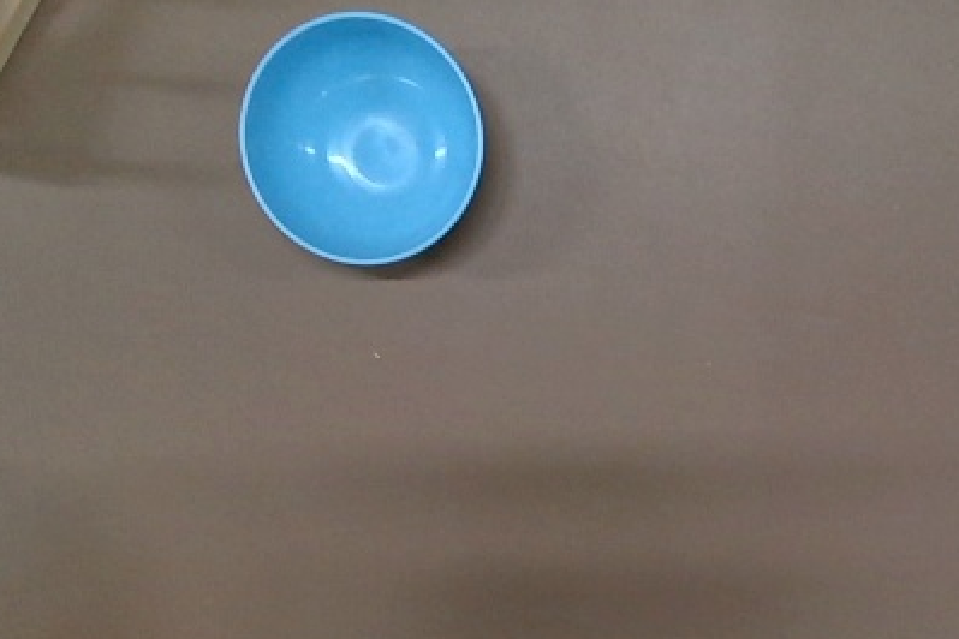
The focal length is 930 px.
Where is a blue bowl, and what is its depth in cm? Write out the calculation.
Pixel: (361, 116)
Edge pixels: (361, 13), (361, 263)
Apparent size = 263 − 13 = 250 px
True size ≈ 13.5 cm
Depth = focal length × true size / apparent size = 930 × 13.5 / 250 = 50.2 cm
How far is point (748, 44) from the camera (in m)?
0.545
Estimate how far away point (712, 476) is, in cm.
58.8
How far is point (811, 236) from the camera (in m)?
0.563
